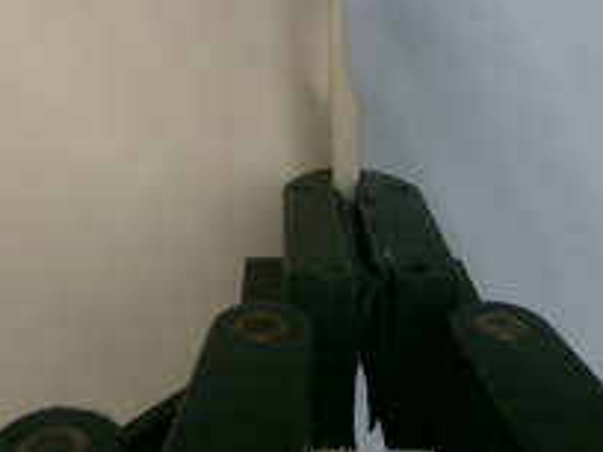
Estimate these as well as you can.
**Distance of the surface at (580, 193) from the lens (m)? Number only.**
0.181

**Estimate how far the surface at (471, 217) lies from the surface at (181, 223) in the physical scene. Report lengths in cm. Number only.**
10.3

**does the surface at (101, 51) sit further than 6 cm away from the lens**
yes

